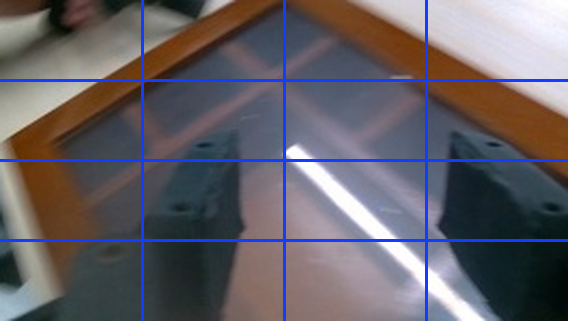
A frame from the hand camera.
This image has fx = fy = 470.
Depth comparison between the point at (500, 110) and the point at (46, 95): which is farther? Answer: The point at (46, 95).
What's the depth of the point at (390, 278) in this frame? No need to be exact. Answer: 22 cm.
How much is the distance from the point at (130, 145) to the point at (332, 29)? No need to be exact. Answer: 16 cm.
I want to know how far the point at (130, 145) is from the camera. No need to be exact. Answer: 31 cm.
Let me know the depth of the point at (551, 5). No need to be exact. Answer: 30 cm.
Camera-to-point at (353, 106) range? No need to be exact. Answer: 28 cm.
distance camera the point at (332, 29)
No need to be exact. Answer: 33 cm.
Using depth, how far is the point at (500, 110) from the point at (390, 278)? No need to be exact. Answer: 12 cm.
